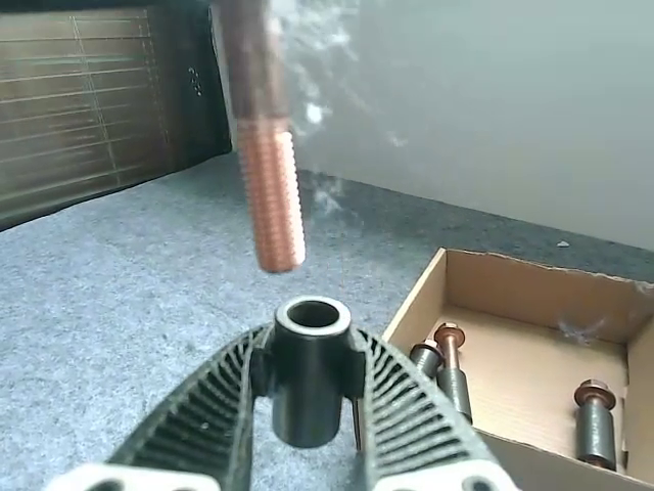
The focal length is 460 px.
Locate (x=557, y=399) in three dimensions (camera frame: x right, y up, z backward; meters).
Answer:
(0.128, -0.090, -0.271)

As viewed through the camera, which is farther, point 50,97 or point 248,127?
point 50,97

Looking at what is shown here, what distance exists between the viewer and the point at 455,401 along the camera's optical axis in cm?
25.5

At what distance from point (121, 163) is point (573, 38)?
0.570 metres

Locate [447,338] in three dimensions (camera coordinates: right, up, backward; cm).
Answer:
(7.2, -6.1, -30.5)

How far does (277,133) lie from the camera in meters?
0.086

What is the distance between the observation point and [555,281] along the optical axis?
30.9 cm

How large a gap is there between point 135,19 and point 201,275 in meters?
0.395

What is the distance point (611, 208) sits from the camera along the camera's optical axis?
42.4cm

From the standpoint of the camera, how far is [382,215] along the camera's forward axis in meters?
0.520

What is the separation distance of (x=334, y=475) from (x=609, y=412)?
0.150m

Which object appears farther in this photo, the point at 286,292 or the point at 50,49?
the point at 50,49

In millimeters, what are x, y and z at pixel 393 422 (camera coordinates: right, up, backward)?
(11, -34, -89)

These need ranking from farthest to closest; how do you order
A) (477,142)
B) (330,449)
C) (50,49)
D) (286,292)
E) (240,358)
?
(50,49)
(477,142)
(286,292)
(330,449)
(240,358)

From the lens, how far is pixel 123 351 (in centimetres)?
34.2

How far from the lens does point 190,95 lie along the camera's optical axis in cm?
69.3

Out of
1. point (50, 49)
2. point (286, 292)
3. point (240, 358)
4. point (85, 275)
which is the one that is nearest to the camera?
point (240, 358)

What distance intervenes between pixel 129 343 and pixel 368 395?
304 mm

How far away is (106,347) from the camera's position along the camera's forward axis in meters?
0.347

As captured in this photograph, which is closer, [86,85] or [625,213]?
[625,213]

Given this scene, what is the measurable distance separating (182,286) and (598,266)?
366 millimetres

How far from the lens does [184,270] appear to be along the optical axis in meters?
0.441

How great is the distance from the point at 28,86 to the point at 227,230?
299mm
